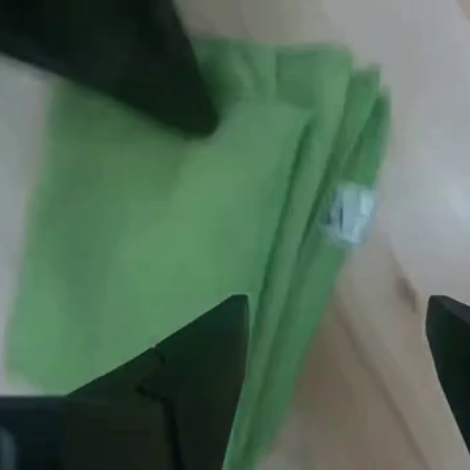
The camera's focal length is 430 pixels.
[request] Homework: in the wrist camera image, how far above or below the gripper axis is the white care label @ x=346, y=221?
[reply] Up by 0.4 centimeters
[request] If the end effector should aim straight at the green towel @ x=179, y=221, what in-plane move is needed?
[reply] Left by 5.8 centimeters, then up by 0.1 centimeters
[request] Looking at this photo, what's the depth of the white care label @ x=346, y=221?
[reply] Around 16.3 centimeters
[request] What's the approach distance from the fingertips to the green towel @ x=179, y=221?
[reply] Around 6.7 centimeters
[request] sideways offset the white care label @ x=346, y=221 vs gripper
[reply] Right by 0.8 centimeters
